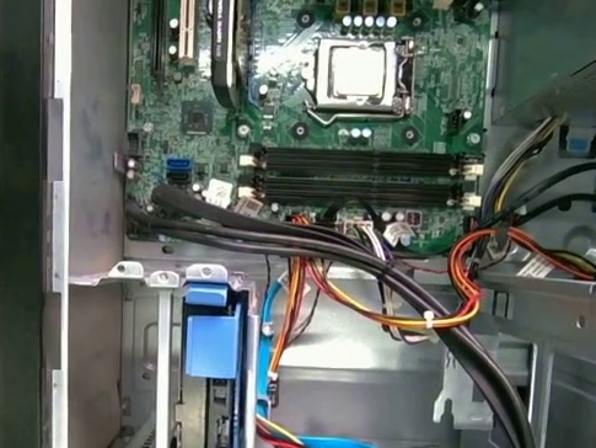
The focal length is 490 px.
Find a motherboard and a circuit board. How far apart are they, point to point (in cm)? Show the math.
Motherboard: pixel (329, 107), depth ≈ 33.3 cm
Circuit board: pixel (180, 120), depth ≈ 34.1 cm
Difference across the image ≈ 10.4 cm
Depth difference = 34.1 - 33.3 = 0.8 cm
Distance = √(difference across the image² + depth difference²) = √(10.4² + 0.8²) = 10.4 cm
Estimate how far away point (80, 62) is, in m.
0.27
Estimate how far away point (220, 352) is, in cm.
20.8
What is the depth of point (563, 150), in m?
0.34
